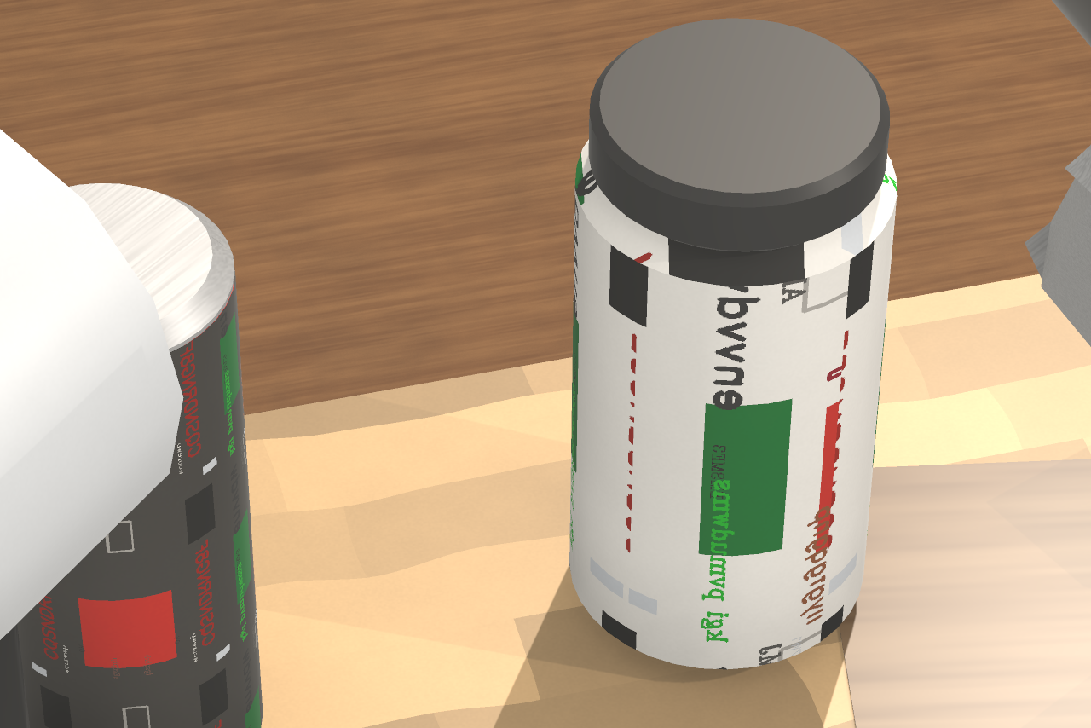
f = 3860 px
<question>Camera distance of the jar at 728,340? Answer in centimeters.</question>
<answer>roughly 76.9cm</answer>
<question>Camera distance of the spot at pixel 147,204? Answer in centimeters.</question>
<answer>roughly 74.9cm</answer>
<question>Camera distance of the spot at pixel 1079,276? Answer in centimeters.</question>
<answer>roughly 42.9cm</answer>
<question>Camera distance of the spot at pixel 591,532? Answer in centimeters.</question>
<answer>roughly 82.8cm</answer>
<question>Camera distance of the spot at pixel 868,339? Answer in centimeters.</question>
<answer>roughly 79.0cm</answer>
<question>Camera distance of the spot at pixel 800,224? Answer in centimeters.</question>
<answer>roughly 75.5cm</answer>
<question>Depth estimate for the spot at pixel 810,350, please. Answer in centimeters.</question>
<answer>roughly 77.6cm</answer>
